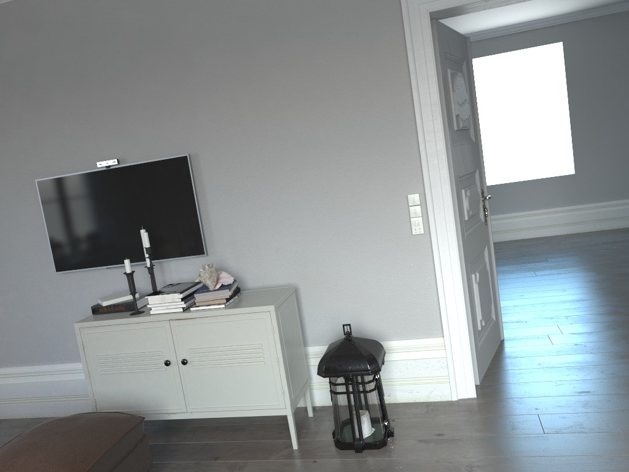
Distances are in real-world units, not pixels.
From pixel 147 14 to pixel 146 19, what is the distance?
3cm

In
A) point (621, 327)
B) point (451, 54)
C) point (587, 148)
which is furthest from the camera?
point (587, 148)

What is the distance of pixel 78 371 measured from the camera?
358cm

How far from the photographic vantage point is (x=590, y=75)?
22.3ft

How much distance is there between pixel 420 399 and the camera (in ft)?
10.0

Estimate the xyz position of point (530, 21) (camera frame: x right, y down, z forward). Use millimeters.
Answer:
(2692, -2633, 6792)

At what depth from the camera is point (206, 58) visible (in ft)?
10.1

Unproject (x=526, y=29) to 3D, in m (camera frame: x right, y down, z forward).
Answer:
(2.68, -2.56, 6.89)

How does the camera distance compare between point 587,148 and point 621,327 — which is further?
point 587,148

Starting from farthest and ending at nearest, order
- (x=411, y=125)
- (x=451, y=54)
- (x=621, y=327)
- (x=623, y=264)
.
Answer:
(x=623, y=264) → (x=621, y=327) → (x=451, y=54) → (x=411, y=125)

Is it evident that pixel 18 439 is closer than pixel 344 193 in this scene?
Yes

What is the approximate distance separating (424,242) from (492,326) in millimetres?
1007

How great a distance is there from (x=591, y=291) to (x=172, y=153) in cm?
357

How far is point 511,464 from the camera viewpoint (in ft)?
7.71

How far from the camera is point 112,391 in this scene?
9.69 feet

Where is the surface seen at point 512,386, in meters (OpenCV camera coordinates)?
(1.12, 0.87, 3.07)

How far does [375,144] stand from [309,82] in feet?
1.61

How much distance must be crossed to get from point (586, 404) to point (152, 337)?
88.4 inches

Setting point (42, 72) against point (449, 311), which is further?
point (42, 72)

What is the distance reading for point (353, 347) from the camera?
8.69ft

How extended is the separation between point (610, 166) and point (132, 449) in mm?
6674

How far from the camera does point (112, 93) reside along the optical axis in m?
3.25

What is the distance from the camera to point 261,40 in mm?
2992
